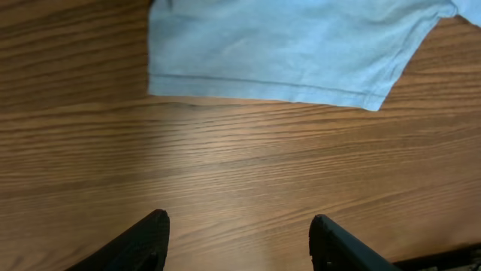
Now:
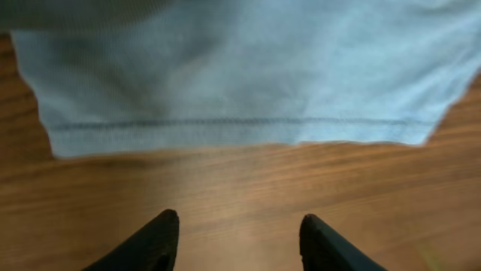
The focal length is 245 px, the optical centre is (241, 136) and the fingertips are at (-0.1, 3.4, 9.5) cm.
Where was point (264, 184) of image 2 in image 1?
[271, 133]
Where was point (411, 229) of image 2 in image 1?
[376, 188]
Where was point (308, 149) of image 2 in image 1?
[302, 108]
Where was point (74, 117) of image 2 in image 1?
[167, 69]
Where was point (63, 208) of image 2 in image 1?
[138, 137]
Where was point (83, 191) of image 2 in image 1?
[156, 124]
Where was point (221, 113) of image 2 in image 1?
[250, 76]
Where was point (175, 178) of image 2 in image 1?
[214, 121]
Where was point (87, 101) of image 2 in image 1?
[176, 60]
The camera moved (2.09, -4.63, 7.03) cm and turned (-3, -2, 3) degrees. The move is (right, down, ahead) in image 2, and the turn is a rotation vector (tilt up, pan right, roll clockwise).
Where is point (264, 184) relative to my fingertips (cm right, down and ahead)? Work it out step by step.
Same point in image 1: (271, 133)
Lens distortion: small
Corrected for the turn = (271, 133) rotated by (3, 2, -3) degrees = (279, 118)
Shift in y = 118 - 184 = -66 px
Pixels from centre = 118 - 136 = -18 px
Depth = (focal length * move down - pixels from centre * move ahead) / shift = (245 * (-4.63) - (-18) * 7.03) / (-66) = (-1134.35 - (-126.54)) / (-66) = -1007.81 / (-66) = 15.3 cm
Right of the camera = (x - centre x) * depth / focal length = (264 - 241) * 15.3 / 245 = 1.4 cm
Down from the camera = (y - centre y) * depth / focal length = (184 - 136) * 15.3 / 245 = 3.0 cm
Offset = (right, down, depth) - fingertips = (1.4, 3.0, 15.3) - (-0.1, 3.4, 9.5) = (1.5, -0.4, 5.8) cm
Is that point where the fingertips would close? no
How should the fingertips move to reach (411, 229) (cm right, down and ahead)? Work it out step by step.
Same point in image 1: (376, 188)
Lens distortion: small
Corrected for the turn = (376, 188) rotated by (3, 2, -3) degrees = (388, 168)
Shift in y = 168 - 229 = -61 px
Pixels from centre = 168 - 136 = 32 px
Depth = (focal length * move down - pixels from centre * move ahead) / shift = (245 * (-4.63) - 32 * 7.03) / (-61) = (-1134.35 - 224.96) / (-61) = -1359.31 / (-61) = 22.3 cm
Right of the camera: about 15.7 cm
Down from the camera: about 8.6 cm
Offset = (right, down, depth) - fingertips = (15.7, 8.6, 22.3) - (-0.1, 3.4, 9.5) = (15.8, 5.2, 12.8) cm
Is that point where the fingertips would close? no
